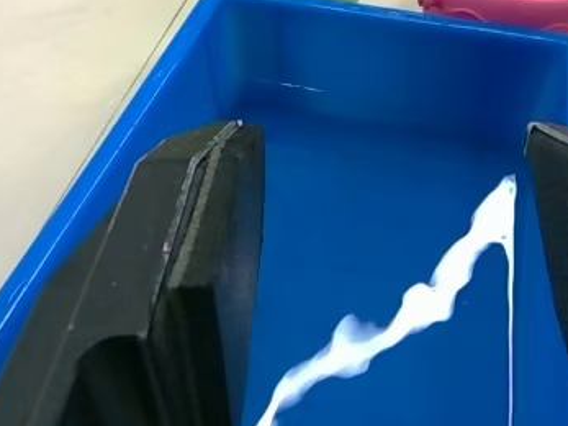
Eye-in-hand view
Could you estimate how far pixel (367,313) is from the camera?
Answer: approx. 26.8 centimeters
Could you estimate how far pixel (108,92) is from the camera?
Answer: approx. 39.0 centimeters
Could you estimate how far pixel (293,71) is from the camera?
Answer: approx. 34.0 centimeters
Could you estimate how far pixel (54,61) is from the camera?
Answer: approx. 41.5 centimeters
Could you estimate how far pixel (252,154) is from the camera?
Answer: approx. 8.5 centimeters
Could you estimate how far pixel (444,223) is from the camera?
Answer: approx. 30.0 centimeters
